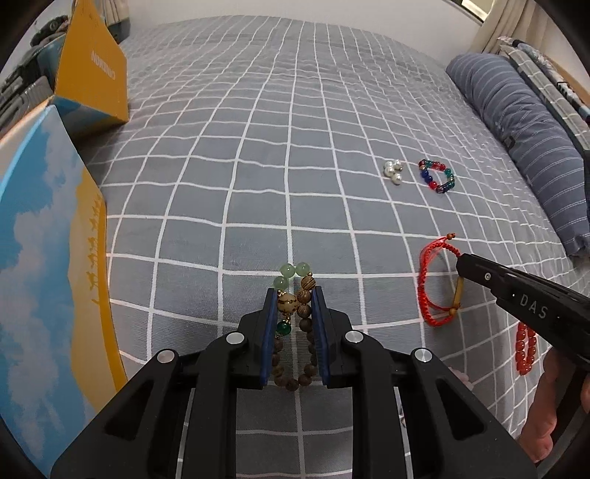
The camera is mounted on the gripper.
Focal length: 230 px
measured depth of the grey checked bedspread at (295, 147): 22.7 cm.
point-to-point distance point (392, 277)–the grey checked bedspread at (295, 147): 16.1 cm.
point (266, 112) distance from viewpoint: 26.1 cm.
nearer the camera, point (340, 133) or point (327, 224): Point (327, 224).
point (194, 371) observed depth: 6.2 cm.
